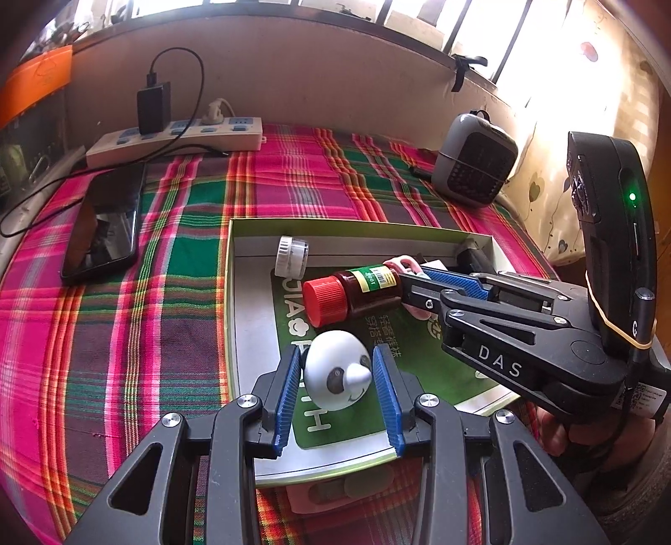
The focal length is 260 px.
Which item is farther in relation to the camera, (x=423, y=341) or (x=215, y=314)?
(x=423, y=341)

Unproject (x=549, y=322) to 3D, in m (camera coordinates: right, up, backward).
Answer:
(0.094, -0.016, -0.083)

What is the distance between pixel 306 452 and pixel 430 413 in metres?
0.07

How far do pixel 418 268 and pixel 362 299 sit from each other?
0.177 ft

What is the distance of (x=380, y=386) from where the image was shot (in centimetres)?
10.0

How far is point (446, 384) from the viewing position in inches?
6.06

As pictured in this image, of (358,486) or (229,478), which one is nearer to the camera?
(229,478)

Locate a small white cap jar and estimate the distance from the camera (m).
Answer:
(292, 256), 0.157 m

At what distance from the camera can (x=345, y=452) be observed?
11.3 cm

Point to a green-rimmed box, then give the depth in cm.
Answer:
(357, 224), 17.9 cm

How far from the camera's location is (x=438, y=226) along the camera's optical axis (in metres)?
0.28

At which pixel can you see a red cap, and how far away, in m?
(326, 302), 0.139 m

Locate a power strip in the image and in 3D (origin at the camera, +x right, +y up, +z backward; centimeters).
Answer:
(155, 143), at (-21.8, 17.2, -22.2)

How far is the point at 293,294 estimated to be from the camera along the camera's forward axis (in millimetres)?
168

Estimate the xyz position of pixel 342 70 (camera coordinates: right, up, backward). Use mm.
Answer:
(11, 346, -311)

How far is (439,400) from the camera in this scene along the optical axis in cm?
7.6

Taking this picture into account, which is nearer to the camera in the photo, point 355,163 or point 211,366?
point 211,366

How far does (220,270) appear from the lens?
16.5cm

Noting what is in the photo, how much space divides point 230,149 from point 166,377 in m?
0.27

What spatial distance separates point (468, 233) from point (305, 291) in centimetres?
16.5

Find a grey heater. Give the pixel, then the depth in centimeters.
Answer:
[474, 170], 29.5 centimeters

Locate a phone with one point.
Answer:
(105, 222)

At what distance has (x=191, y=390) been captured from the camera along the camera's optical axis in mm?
115
